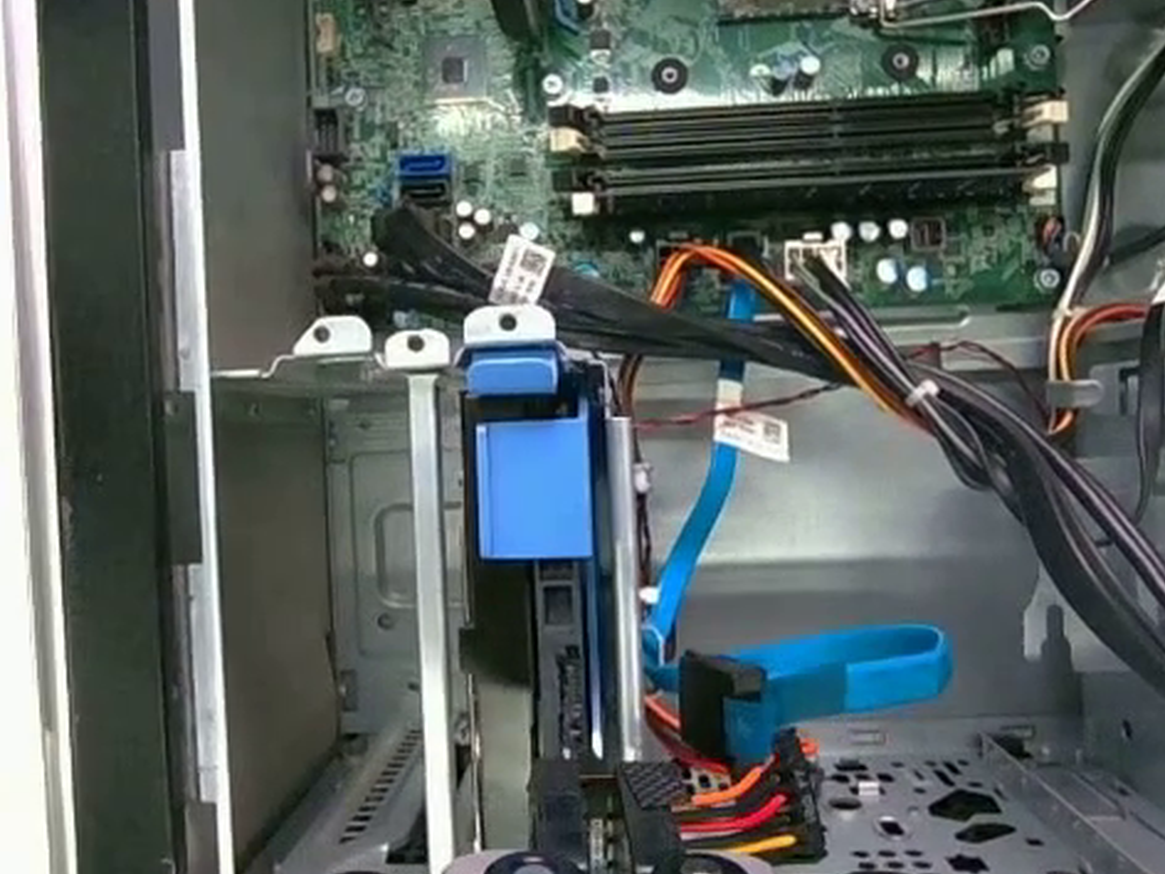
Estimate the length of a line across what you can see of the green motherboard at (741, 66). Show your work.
True size ≈ 24.5 cm
Opposite edges: (314, 66), (1057, 66)
Apparent size = 1057 - 314 = 743 px
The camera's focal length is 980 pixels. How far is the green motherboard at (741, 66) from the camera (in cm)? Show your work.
Depth = focal length · true size / apparent size = 980 · 24.5 / 743 = 32.3 cm
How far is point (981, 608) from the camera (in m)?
0.335
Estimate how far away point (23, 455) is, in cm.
35.9
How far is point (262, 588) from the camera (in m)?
0.265
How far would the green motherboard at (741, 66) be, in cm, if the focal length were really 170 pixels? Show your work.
Depth = focal length · true size / apparent size = 170 · 24.5 / 743 = 5.6 cm
